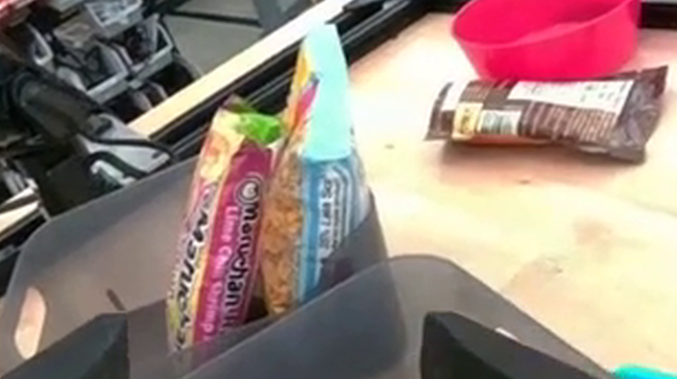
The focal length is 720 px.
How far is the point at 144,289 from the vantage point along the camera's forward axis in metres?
0.442

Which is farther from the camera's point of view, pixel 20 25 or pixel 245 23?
pixel 245 23

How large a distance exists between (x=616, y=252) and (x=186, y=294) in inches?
8.00

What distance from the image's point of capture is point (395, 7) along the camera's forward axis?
26.95 inches

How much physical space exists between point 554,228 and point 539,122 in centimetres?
7.8

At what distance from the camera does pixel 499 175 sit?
1.462 ft

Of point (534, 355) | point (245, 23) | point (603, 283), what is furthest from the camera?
point (245, 23)

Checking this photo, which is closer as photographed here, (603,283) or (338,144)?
(338,144)

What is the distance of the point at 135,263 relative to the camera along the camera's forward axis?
43.7 cm

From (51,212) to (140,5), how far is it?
68.38 inches

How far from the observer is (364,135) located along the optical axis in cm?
54.2

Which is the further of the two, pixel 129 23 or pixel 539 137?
pixel 129 23

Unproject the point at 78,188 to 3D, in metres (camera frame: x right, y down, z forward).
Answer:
(-0.208, -0.001, 0.544)

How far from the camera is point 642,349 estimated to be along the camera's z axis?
1.025 ft

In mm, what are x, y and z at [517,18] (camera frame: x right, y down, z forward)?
(126, -124, 559)

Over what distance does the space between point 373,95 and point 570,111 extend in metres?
0.188

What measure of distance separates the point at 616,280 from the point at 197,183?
8.01 inches

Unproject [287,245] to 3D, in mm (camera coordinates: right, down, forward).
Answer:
(-23, 24, 310)

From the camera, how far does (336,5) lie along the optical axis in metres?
0.802

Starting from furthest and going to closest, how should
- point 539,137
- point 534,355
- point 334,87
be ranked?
1. point 539,137
2. point 334,87
3. point 534,355

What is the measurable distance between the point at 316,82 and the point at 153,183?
143mm

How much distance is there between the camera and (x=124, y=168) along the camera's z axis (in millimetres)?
560

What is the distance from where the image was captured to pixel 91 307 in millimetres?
426
